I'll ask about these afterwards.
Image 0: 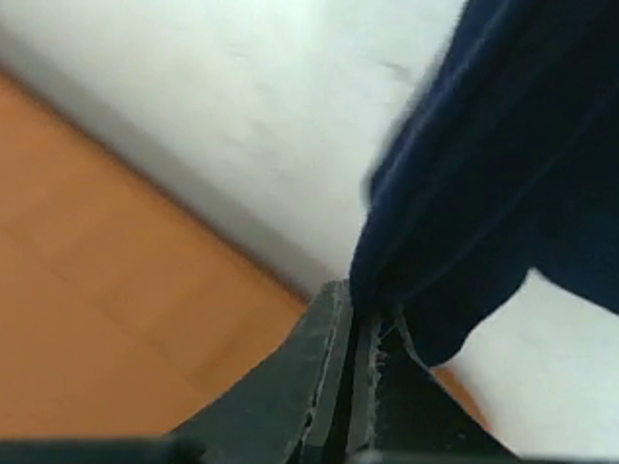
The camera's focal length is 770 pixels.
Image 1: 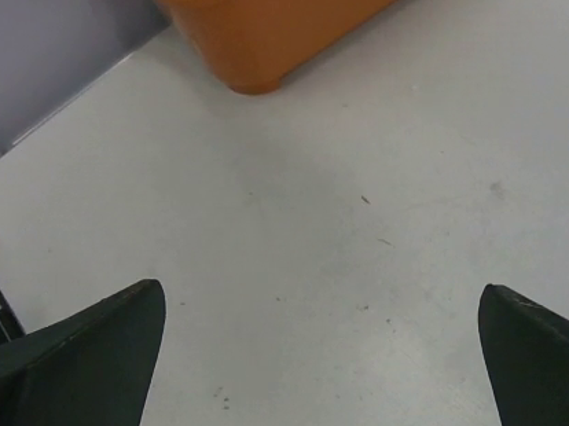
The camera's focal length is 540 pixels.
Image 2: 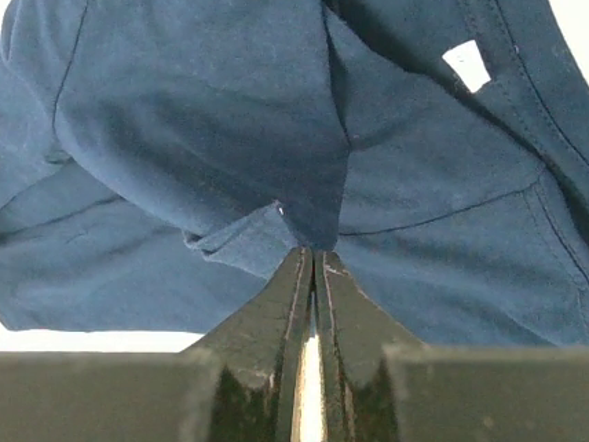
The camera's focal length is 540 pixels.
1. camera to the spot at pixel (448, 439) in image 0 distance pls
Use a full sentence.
The estimated depth of the spot at pixel (448, 439) in image 0 from the camera is 0.08 m.
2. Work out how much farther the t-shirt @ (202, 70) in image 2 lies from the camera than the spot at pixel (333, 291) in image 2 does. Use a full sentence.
The additional distance from the camera to the t-shirt @ (202, 70) in image 2, beyond the spot at pixel (333, 291) in image 2, is 0.10 m.
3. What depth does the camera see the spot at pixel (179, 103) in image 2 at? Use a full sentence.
The spot at pixel (179, 103) in image 2 has a depth from the camera of 0.23 m.
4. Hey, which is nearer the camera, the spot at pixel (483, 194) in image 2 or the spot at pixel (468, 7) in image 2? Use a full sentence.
For the spot at pixel (483, 194) in image 2 versus the spot at pixel (468, 7) in image 2, closer to the camera is the spot at pixel (468, 7) in image 2.
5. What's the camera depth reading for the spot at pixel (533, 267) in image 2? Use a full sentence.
From the lens, the spot at pixel (533, 267) in image 2 is about 0.18 m away.
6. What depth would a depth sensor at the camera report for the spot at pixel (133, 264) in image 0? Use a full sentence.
The range from the camera to the spot at pixel (133, 264) in image 0 is 0.22 m.
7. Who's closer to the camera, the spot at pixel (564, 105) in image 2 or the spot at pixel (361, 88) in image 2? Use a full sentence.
Between the spot at pixel (361, 88) in image 2 and the spot at pixel (564, 105) in image 2, the nearer to the camera turns out to be the spot at pixel (564, 105) in image 2.
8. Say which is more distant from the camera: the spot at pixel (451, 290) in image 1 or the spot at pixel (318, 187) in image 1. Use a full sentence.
Measured from the camera, the farther of the spot at pixel (451, 290) in image 1 and the spot at pixel (318, 187) in image 1 is the spot at pixel (318, 187) in image 1.
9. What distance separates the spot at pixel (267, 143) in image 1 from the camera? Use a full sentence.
From the lens, the spot at pixel (267, 143) in image 1 is about 0.61 m away.
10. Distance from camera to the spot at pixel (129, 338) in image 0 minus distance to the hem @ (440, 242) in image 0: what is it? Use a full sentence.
Along the optical axis, the spot at pixel (129, 338) in image 0 is offset behind the hem @ (440, 242) in image 0 by 0.05 m.
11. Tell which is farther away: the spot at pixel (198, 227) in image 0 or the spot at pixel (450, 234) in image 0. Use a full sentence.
When the spot at pixel (198, 227) in image 0 and the spot at pixel (450, 234) in image 0 are compared by camera distance, the farther is the spot at pixel (198, 227) in image 0.
